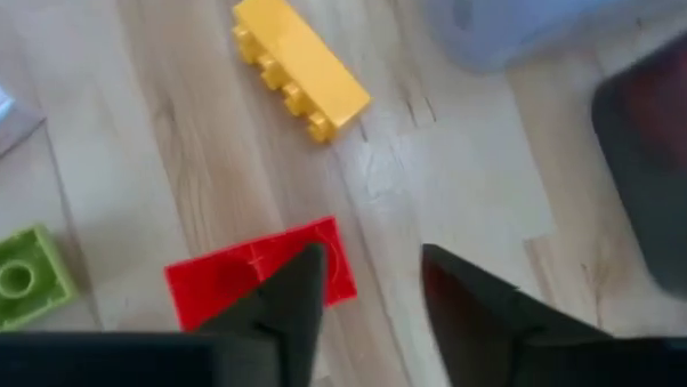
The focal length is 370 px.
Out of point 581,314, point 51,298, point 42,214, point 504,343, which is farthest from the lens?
point 581,314

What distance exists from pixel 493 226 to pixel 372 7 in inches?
4.98

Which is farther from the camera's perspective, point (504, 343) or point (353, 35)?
point (353, 35)

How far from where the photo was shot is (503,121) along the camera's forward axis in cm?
19.2

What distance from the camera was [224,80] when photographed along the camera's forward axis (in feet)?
0.58

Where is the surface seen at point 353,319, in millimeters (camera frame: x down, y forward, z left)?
(59, 174, -5)

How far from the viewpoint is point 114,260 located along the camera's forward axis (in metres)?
0.16

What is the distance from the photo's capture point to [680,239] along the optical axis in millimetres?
171

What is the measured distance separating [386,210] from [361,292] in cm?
4.1

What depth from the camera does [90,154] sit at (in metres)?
0.17

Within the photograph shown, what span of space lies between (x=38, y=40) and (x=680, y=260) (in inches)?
12.42

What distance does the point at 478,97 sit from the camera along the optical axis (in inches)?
7.52

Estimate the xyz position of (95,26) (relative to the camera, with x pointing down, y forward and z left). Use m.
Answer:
(-0.078, 0.171, 0.116)

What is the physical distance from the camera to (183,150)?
17.1 centimetres

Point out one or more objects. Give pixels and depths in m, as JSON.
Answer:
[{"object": "yellow brick", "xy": [301, 62], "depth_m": 0.149}]

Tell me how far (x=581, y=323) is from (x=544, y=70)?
17.4 cm

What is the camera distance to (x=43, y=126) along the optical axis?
16.4 cm

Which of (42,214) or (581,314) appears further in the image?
(581,314)
